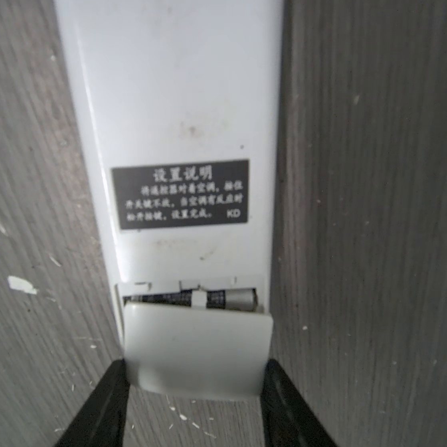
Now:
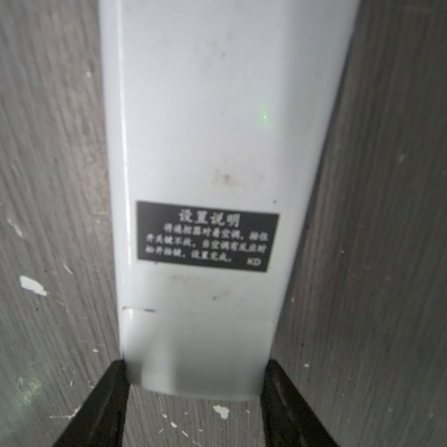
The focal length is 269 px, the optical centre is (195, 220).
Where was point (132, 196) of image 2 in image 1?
[106, 165]
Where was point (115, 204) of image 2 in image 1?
[92, 177]
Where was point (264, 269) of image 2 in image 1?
[245, 220]
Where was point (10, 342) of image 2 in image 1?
[5, 351]
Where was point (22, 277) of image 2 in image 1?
[10, 278]
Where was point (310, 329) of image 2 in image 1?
[302, 288]
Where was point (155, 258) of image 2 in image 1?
[137, 226]
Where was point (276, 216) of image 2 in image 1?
[246, 162]
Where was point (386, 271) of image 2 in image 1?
[363, 215]
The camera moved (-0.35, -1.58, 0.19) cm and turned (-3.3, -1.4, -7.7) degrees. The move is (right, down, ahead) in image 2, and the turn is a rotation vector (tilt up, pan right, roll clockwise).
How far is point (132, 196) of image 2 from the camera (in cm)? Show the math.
Same point in image 1: (106, 165)
Lens distortion: small
Without the rotation = (106, 165) rotated by (3.3, 1.4, 7.7) degrees = (121, 138)
Shift in y = 138 - 196 = -58 px
Pixels from centre = 138 - 220 = -82 px
Depth = (focal length × move down - pixels from centre × move ahead) / shift = (269 × (-1.58) - (-82) × 0.19) / (-58) = (-425.02 - (-15.58)) / (-58) = -409.44 / (-58) = 7.1 cm
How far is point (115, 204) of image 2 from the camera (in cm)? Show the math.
Same point in image 1: (92, 177)
Lens distortion: small
Without the rotation = (92, 177) rotated by (3.3, 1.4, 7.7) degrees = (106, 148)
Shift in y = 148 - 204 = -56 px
Pixels from centre = 148 - 220 = -72 px
Depth = (focal length × move down - pixels from centre × move ahead) / shift = (269 × (-1.58) - (-72) × 0.19) / (-56) = (-425.02 - (-13.68)) / (-56) = -411.34 / (-56) = 7.3 cm
